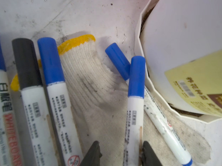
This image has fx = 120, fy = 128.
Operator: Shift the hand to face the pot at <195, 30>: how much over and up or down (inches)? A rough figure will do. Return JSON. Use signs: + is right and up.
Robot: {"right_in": 2, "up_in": 3}
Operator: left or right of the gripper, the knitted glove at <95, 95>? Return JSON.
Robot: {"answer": "left"}
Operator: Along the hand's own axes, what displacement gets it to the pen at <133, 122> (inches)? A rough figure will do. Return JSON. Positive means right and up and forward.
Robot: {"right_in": 0, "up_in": 1, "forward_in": 0}
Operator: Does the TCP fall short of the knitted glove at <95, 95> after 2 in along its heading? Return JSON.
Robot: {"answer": false}
